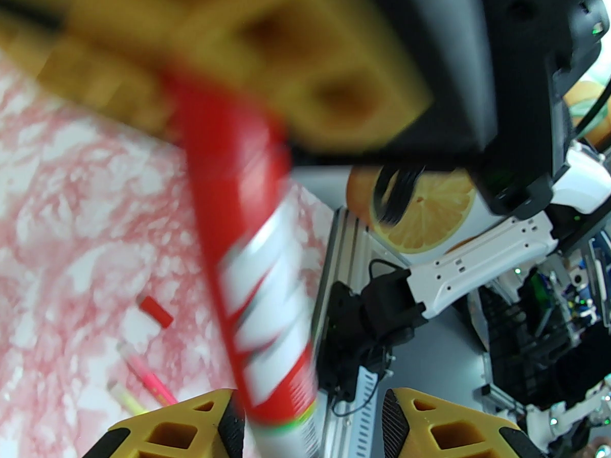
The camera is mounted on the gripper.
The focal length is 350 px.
<question>from the fingertips, is the yellow pen at (118,391) under 20 cm away</question>
<answer>no</answer>
<question>my fingertips and the pink pen at (134,360): how far apart (cm)? Leave out the unit.</question>
<answer>26.2</answer>
